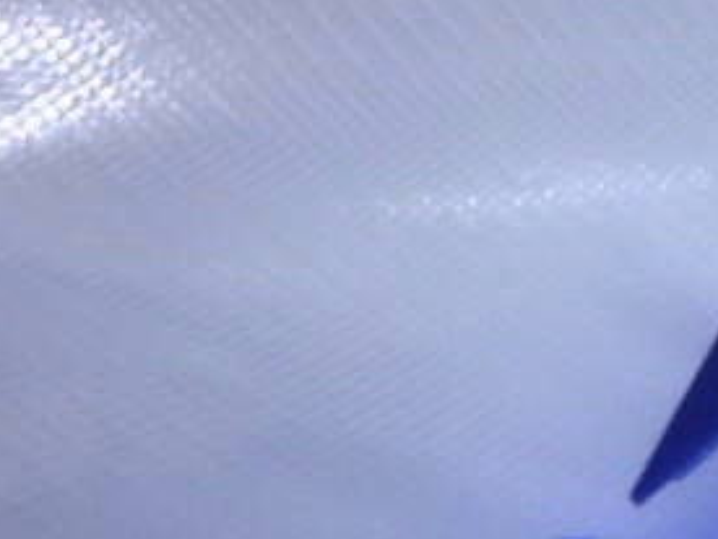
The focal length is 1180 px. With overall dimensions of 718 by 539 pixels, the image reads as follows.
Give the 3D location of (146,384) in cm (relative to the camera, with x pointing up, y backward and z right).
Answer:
(-2.1, -22.5, -3.9)

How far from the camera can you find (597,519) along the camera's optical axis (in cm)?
21.0

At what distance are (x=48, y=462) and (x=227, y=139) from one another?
0.256ft

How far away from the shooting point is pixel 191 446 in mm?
217

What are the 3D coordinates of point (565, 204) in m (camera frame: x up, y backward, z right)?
(0.014, -0.252, 0.044)

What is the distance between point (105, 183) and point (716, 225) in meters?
0.126

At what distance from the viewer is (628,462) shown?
217 millimetres

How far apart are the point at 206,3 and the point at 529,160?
76mm

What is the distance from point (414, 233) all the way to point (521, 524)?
68mm

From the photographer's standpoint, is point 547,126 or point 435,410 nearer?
point 435,410

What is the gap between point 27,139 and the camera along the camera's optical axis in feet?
0.823

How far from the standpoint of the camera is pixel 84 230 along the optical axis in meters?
0.244

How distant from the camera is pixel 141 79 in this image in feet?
0.849

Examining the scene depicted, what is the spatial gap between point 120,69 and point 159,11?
0.052 ft

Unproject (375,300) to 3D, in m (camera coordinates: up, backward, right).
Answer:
(-0.006, -0.239, 0.003)

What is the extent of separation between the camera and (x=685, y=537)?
0.207m

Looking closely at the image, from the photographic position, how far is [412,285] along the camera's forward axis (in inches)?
9.50

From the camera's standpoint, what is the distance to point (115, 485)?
21.1cm

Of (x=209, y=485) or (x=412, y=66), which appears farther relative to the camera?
(x=412, y=66)

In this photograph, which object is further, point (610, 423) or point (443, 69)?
point (443, 69)
